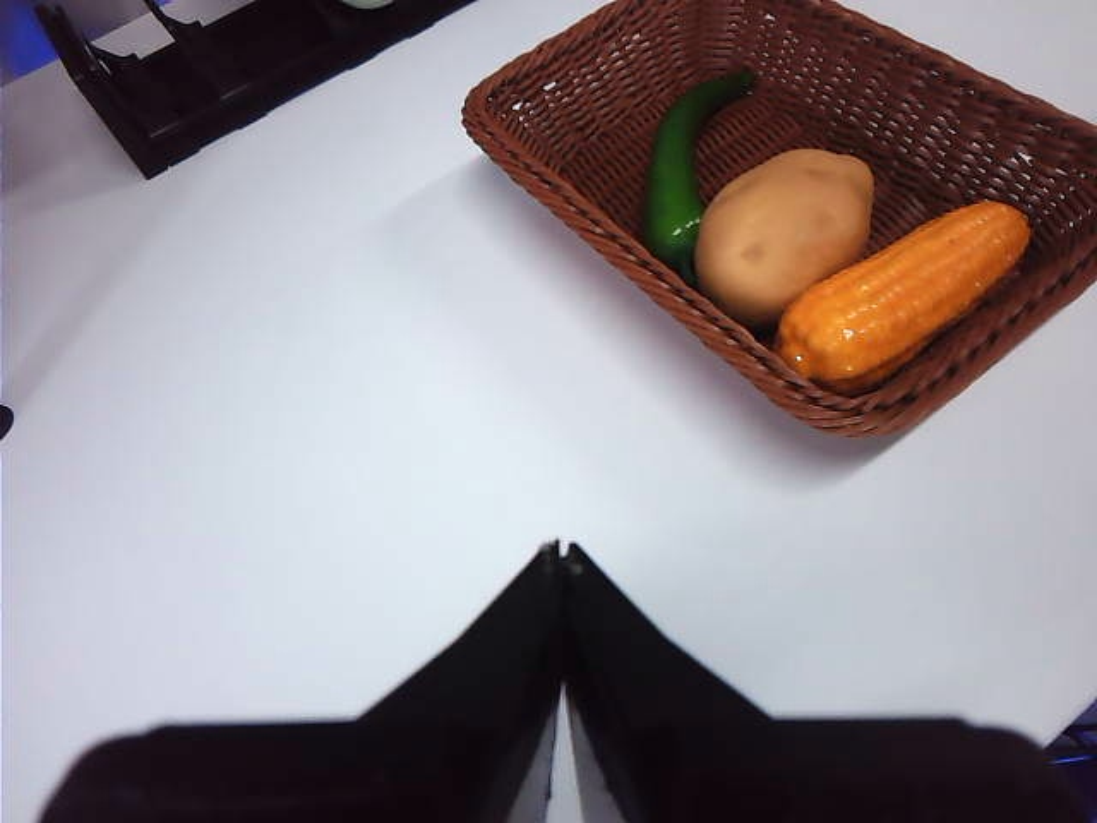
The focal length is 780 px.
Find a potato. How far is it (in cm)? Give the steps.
Location: (791, 222)
Endpoints: (744, 176), (821, 276)
Size in pixels = √((821 - 744)² + (276 - 176)²) = 126 px
True size ≈ 5.8 cm
Depth = focal length × true size / size in pixels = 780 × 5.8 / 126 = 35.9 cm
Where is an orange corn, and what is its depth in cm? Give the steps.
Location: (863, 321)
Endpoints: (883, 251), (930, 336)
Size in pixels = √((930 - 883)² + (336 - 251)²) = 97 px
True size ≈ 4.1 cm
Depth = focal length × true size / size in pixels = 780 × 4.1 / 97 = 33.0 cm
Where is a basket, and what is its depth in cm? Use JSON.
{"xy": [950, 138], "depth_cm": 37.9}
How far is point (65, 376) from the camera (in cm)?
44.7
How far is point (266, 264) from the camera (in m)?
0.47
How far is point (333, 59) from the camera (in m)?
0.55
